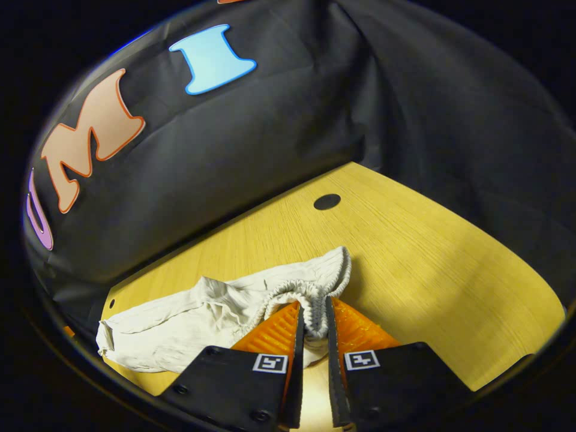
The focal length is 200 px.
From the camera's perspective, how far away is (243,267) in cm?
31.1

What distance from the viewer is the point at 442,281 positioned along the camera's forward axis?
150 mm

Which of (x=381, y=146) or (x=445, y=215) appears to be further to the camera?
(x=381, y=146)

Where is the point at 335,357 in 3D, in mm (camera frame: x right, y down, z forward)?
(18, 70, 60)

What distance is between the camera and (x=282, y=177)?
45.6 cm

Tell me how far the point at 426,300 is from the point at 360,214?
19.8cm

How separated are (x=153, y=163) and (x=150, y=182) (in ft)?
0.155

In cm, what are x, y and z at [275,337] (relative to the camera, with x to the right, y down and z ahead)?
(-0.9, 7.2, 8.2)

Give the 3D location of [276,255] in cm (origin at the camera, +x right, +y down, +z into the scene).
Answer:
(-1.9, 7.2, 30.5)

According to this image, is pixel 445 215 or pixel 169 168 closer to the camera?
pixel 445 215

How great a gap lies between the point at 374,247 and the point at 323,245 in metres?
0.078

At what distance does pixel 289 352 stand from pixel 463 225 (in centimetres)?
28.4

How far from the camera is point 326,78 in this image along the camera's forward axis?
330 millimetres

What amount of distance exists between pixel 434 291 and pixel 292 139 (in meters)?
0.413

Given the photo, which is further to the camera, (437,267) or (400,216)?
(400,216)

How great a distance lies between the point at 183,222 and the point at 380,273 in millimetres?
435

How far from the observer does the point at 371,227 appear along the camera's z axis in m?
0.273

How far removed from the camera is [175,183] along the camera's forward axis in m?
0.352

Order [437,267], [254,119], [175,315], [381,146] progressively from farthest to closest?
[381,146], [254,119], [175,315], [437,267]

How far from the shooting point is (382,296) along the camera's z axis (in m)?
0.175

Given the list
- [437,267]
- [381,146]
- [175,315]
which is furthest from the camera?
[381,146]

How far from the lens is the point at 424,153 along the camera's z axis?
0.444 metres

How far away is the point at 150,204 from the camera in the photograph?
1.151 ft
